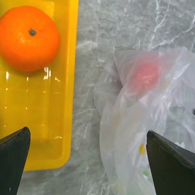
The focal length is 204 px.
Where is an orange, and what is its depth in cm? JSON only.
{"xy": [27, 38], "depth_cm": 22.1}
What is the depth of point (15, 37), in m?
0.22
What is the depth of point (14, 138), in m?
0.12
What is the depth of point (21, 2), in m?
0.28
